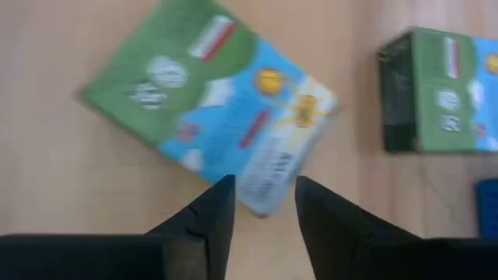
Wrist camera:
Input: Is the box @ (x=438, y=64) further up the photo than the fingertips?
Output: Yes.
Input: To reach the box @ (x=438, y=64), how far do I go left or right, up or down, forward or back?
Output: 10.2 cm to the right; 4.6 cm up; 5.7 cm forward.
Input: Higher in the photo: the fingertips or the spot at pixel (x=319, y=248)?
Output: The fingertips.
